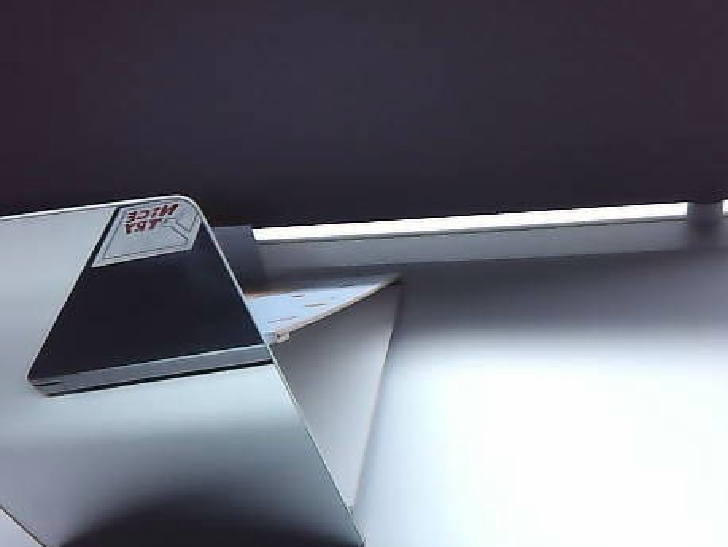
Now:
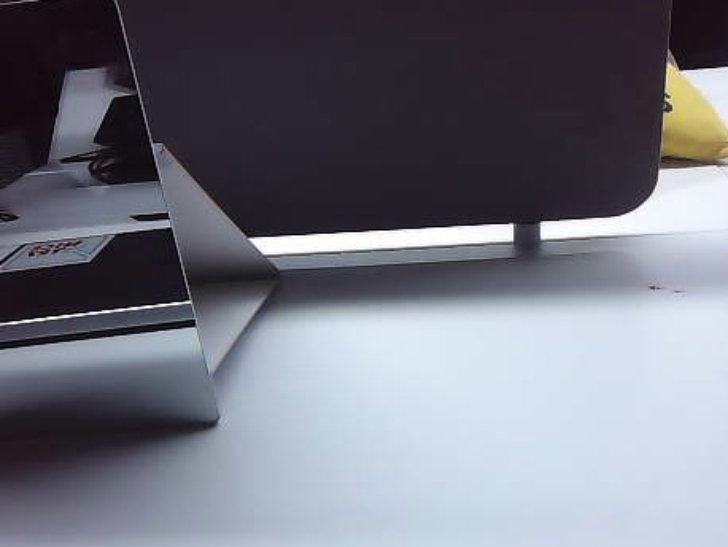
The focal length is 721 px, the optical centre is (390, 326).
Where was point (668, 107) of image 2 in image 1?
out of view
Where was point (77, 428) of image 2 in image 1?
[216, 541]
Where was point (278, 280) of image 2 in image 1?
[403, 286]
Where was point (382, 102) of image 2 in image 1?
[527, 81]
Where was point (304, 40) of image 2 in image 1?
[424, 12]
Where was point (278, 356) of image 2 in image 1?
[416, 427]
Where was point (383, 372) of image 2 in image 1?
[540, 469]
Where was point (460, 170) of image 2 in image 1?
[626, 153]
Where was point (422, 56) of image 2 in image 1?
[584, 23]
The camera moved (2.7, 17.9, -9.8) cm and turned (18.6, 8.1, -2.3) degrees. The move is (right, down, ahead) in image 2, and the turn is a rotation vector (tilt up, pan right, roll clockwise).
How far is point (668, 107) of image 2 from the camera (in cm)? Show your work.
Match in image 1: out of view, so can't triangulate
Depth ≈ 79.4 cm
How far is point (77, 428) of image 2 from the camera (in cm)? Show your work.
Match in image 1: (216, 541)
Lens distortion: small
With the camera's turn undone = (216, 541) rotated by (-18.6, -8.1, 2.3) degrees = (44, 844)
Parallax in y = 844 - 428 = 416 px
Pixels from centre = 844 - 326 = 518 px
Depth = (focal length × move down - pixels from centre × move ahead) / parallax = (721 × 17.9 - 518 × (-9.8)) / 416 = (12905.9 - (-5076.4)) / 416 = 17982.3 / 416 = 43.2 cm
